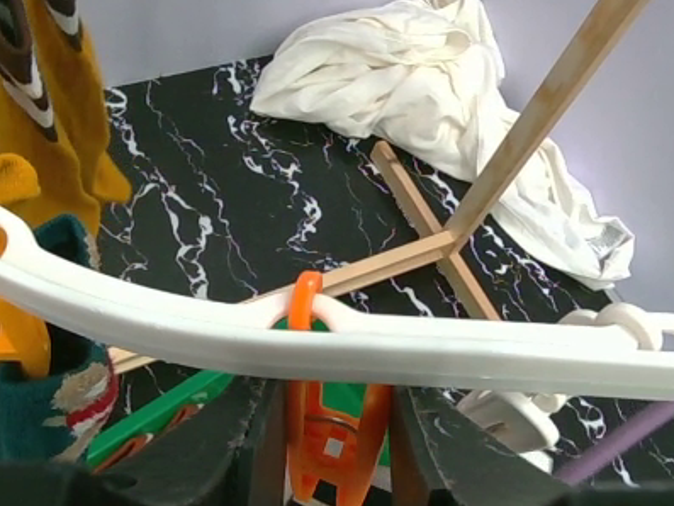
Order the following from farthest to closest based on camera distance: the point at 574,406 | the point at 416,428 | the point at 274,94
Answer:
the point at 274,94 > the point at 574,406 > the point at 416,428

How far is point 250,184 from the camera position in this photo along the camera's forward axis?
655mm

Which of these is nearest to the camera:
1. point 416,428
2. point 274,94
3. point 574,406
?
point 416,428

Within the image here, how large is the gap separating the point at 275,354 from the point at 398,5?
699 mm

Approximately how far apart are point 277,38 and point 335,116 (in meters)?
0.126

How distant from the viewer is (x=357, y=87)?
688mm

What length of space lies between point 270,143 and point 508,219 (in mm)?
263

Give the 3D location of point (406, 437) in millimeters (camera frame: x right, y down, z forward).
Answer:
(10, 26, 93)

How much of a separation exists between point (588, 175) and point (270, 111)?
0.364 metres

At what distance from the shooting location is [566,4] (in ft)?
2.319

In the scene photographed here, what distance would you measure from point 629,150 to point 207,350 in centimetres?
68.2

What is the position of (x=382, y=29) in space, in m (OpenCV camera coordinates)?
(0.048, -0.234, 0.702)

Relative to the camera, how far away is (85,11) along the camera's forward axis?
0.593m

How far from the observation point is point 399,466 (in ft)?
0.316

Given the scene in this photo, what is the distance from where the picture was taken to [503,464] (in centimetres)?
8.1

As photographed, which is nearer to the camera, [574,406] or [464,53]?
[574,406]

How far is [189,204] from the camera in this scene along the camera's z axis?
62.4cm

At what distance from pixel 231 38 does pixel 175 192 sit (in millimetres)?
193

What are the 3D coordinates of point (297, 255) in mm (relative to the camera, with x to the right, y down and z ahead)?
(-36, 3, 624)

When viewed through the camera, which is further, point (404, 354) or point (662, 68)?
point (662, 68)

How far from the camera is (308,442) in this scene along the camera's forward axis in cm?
13.2

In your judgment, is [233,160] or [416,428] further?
[233,160]

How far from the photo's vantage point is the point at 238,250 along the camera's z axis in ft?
2.005
